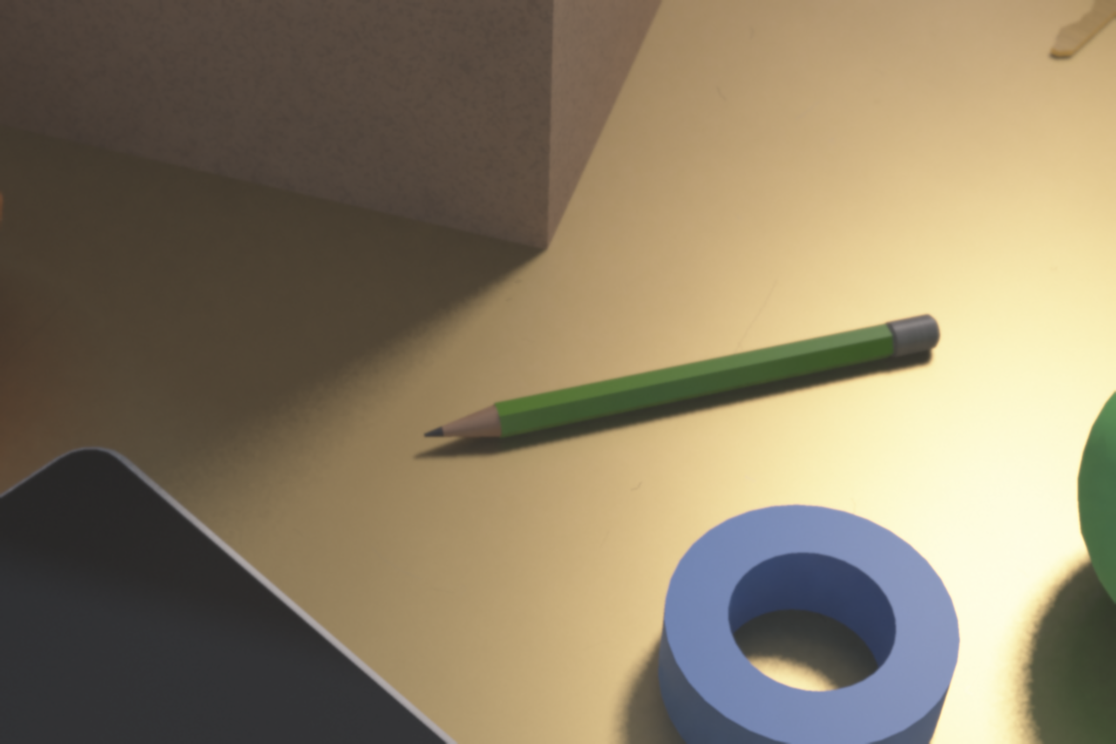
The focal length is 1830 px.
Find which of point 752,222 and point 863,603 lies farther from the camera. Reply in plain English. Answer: Point 752,222 lies farther out.
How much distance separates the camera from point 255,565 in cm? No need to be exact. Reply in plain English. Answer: Looks like 38 cm.
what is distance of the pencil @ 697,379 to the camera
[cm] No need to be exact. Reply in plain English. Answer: Maybe 41 cm.
